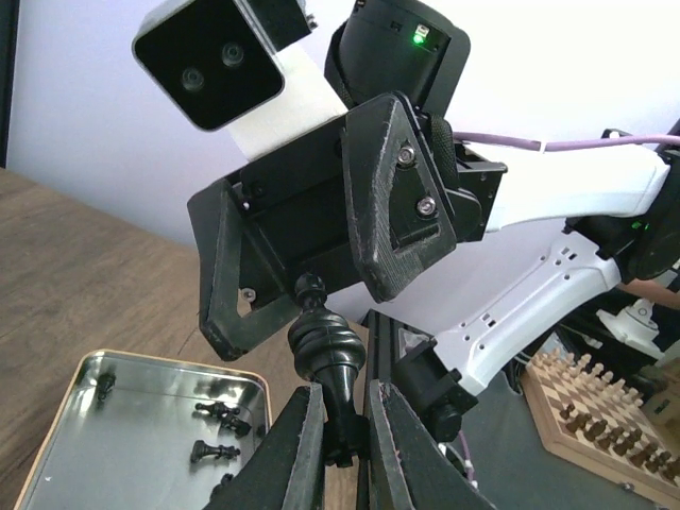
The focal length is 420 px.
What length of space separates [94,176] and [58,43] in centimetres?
21.4

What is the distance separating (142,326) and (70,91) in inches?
17.62

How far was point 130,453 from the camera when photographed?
380 millimetres

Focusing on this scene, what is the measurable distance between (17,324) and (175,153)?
37.1cm

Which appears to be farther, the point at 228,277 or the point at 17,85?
the point at 17,85

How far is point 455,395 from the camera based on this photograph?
0.43m

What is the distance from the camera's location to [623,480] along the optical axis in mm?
653

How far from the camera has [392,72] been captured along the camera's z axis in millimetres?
221

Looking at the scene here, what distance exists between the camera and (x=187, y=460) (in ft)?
1.31

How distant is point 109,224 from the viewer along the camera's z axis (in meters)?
0.68

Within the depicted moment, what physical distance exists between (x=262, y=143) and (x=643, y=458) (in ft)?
2.65

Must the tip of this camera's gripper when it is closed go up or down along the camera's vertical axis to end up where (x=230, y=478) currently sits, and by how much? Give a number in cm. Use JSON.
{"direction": "down", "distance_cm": 17.6}

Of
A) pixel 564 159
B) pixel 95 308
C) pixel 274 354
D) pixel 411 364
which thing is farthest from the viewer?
pixel 274 354

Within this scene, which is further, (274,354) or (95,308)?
(274,354)

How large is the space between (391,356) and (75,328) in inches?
17.80

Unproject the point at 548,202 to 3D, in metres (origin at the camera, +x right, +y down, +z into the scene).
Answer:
(0.160, -0.044, 0.324)

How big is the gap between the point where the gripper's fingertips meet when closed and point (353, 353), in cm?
1.3

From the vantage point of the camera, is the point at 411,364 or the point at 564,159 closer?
the point at 564,159

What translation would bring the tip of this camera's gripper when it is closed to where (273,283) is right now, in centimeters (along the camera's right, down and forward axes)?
(-3.0, -2.5, 7.8)

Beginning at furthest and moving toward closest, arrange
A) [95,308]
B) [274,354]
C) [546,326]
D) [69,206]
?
1. [69,206]
2. [274,354]
3. [95,308]
4. [546,326]

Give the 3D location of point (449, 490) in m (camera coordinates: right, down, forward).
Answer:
(0.013, 0.030, 0.053)

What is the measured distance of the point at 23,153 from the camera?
2.416 feet

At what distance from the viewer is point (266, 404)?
0.44 metres

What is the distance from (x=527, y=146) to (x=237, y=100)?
25.0 centimetres

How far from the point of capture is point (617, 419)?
720 mm

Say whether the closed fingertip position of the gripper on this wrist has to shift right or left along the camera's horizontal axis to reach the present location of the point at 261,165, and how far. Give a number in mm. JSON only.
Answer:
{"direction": "left", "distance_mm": 33}

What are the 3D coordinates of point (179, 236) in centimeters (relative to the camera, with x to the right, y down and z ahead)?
(-30.7, -4.1, 77.1)
